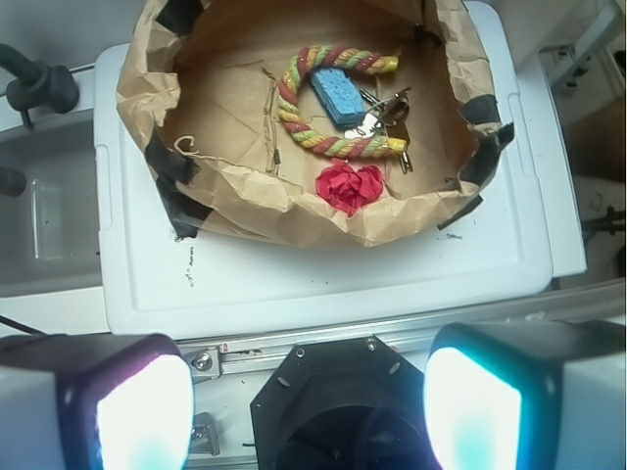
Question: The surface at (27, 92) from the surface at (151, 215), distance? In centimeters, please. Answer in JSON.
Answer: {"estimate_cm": 16.9}

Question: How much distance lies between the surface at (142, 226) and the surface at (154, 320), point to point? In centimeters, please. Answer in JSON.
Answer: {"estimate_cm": 8.6}

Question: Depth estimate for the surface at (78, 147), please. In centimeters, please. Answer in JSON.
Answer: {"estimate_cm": 30.5}

